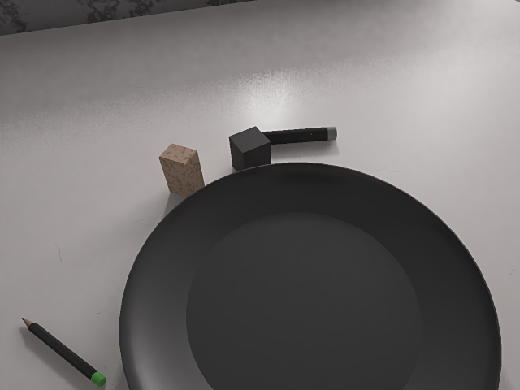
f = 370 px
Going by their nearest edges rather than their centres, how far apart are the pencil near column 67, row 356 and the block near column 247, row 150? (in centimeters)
22
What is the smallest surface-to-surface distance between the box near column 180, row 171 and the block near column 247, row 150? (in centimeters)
4
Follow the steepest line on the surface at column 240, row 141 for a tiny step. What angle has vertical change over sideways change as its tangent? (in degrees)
1
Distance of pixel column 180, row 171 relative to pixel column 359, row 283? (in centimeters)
20
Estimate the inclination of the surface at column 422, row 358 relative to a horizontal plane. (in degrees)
23
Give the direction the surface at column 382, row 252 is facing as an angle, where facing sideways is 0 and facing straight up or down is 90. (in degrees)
90
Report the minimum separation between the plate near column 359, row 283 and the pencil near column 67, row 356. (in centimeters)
3
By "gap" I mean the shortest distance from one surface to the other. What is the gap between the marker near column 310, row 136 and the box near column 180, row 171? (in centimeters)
7
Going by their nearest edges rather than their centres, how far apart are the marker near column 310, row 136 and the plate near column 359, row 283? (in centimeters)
7
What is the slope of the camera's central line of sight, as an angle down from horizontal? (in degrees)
47
